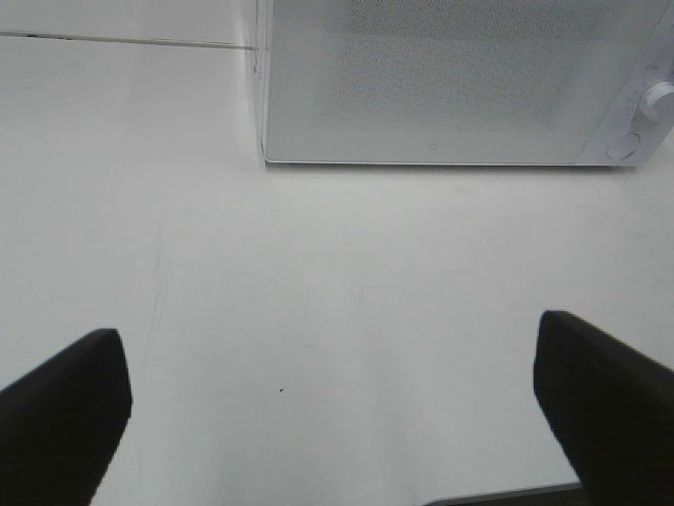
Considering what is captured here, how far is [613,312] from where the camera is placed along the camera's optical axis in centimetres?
44.6

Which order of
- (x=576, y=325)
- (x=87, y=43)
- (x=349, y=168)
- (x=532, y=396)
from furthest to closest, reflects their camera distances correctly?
1. (x=87, y=43)
2. (x=349, y=168)
3. (x=532, y=396)
4. (x=576, y=325)

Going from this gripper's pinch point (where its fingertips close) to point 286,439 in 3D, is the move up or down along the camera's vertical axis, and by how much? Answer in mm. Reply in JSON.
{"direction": "down", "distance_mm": 108}

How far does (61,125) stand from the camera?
0.55 m

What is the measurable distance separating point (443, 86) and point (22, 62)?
49.2cm

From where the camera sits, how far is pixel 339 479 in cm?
33.6

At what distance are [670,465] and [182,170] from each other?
49.2 cm

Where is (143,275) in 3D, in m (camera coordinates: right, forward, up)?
(-0.157, 0.429, -0.038)

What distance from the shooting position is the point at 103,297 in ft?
1.35

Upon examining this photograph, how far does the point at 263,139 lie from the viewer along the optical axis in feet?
1.63

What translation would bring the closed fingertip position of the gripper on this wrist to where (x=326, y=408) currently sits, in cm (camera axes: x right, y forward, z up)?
(-0.6, 24.6, -9.4)

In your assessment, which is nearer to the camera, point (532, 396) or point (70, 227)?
point (532, 396)

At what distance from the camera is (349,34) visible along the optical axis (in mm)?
419

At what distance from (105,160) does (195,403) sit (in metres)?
0.28

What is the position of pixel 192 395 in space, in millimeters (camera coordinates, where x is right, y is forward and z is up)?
(-100, 365, -116)

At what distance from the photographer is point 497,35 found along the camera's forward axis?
17.20 inches

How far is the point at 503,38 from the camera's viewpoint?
44.0 cm

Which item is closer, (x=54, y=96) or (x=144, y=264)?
(x=144, y=264)

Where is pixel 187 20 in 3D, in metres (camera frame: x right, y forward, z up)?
(-0.201, 0.717, 0.286)

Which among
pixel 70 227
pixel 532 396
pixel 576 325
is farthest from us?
pixel 70 227

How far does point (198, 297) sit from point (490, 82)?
0.32 meters

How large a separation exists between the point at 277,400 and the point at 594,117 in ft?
1.31

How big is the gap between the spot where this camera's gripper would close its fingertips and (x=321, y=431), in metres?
0.26

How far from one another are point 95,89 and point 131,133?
0.307ft

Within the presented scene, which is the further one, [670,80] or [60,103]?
[60,103]

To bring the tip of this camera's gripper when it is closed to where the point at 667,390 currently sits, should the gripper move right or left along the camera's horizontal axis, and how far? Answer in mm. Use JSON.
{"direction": "right", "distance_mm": 53}

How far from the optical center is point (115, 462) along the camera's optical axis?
1.084 ft
